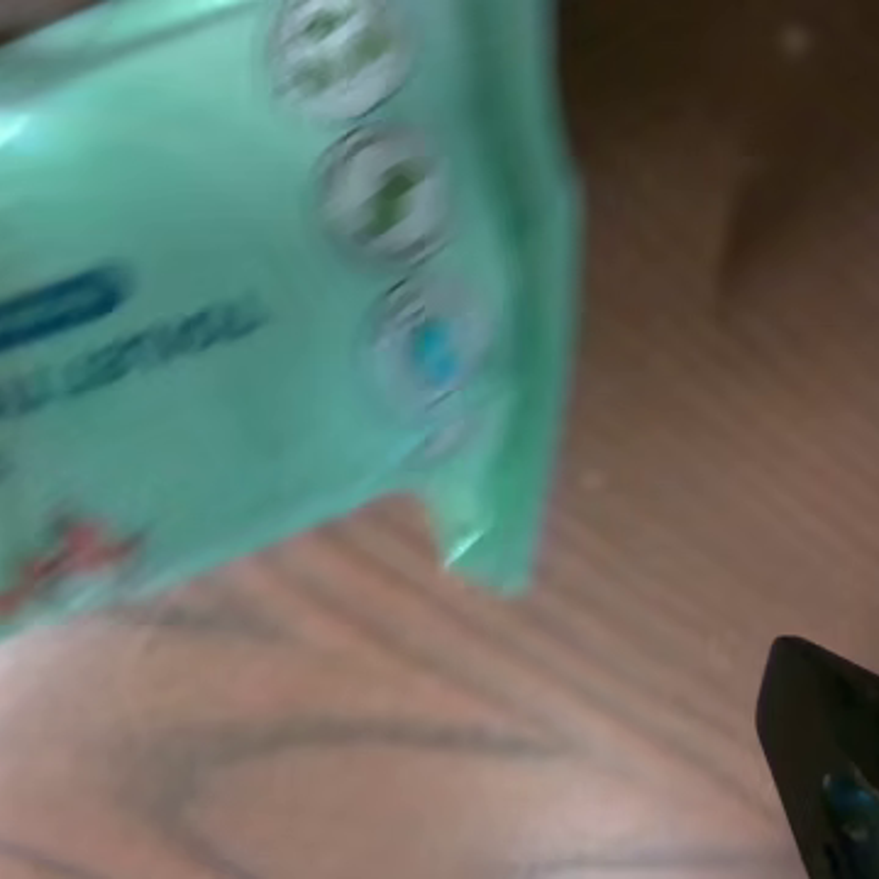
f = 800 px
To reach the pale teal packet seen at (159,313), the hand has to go left.
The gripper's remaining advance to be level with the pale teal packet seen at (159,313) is 0.04 metres.
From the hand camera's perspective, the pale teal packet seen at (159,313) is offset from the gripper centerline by 0.04 metres up.
